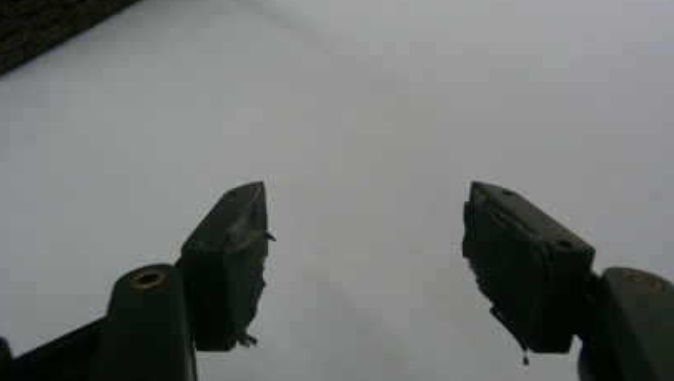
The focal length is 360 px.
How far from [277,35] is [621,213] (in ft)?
0.857

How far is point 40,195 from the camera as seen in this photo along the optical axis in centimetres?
22.2

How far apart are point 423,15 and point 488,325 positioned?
0.237 m

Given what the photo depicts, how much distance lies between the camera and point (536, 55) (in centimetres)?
26.6

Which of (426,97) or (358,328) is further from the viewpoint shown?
(426,97)

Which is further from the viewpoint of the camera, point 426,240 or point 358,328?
point 426,240

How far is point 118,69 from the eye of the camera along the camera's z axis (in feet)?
0.892

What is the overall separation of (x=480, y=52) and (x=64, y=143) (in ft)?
0.986

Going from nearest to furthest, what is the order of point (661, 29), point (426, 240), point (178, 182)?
1. point (426, 240)
2. point (178, 182)
3. point (661, 29)

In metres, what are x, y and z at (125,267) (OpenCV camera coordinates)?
(-0.117, 0.042, 0.199)

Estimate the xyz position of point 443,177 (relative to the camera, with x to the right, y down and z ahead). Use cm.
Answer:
(6.4, -0.8, 21.8)

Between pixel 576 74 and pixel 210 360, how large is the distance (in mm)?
297

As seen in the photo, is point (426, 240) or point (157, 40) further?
point (157, 40)

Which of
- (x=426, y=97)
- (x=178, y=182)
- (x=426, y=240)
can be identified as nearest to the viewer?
(x=426, y=240)

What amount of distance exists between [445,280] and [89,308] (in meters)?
0.187

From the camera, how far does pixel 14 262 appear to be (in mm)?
202

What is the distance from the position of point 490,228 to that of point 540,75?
22.2cm

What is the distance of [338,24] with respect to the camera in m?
0.289

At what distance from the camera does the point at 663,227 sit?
19.9cm

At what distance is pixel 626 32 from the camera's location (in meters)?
0.276

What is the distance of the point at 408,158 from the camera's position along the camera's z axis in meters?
0.225

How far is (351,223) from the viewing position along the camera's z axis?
8.11 inches

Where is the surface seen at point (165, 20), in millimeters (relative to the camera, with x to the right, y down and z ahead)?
(-142, -141, 297)
